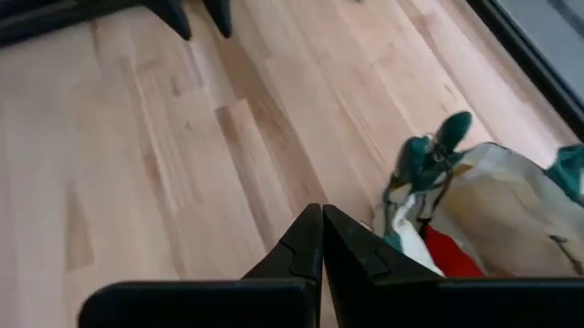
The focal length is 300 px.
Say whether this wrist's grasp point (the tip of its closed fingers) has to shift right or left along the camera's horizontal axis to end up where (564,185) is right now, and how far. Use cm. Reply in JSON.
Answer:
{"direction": "right", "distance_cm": 16.7}

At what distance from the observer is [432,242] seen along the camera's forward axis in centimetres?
31.0

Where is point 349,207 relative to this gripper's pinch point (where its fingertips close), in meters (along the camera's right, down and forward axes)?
(0.050, 0.031, 0.238)

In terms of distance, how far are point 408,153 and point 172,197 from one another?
278 mm

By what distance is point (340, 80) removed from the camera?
402 millimetres

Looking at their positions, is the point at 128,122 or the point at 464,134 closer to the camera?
the point at 464,134

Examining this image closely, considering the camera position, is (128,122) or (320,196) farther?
(128,122)

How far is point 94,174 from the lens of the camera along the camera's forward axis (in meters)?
0.36

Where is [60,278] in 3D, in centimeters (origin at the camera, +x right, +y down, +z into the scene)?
(-26.5, 12.7, 32.6)

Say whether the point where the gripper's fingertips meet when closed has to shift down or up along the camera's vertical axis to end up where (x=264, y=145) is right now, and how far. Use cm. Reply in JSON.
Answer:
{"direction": "up", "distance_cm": 4.3}

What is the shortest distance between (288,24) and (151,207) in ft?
1.03

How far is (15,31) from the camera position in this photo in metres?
0.42

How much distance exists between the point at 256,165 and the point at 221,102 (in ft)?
0.34

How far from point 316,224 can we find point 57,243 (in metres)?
0.39

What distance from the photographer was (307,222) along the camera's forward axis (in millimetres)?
87

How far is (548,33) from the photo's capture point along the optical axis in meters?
0.42

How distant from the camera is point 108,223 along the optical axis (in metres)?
0.34

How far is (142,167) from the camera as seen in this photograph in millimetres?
368

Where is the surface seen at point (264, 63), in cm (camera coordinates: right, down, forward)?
(-4.7, -14.2, 41.3)

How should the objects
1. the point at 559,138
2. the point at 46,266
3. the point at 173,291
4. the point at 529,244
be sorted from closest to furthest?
the point at 173,291 → the point at 529,244 → the point at 46,266 → the point at 559,138

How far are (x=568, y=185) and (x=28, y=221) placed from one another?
0.53 meters

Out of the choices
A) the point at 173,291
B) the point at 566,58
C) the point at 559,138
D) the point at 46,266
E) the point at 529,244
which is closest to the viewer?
the point at 173,291

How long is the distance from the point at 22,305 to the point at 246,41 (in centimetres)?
41.5

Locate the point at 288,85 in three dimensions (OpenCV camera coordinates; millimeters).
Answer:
(-12, -108, 401)

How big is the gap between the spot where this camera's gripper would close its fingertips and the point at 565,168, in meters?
0.19

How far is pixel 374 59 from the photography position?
411mm
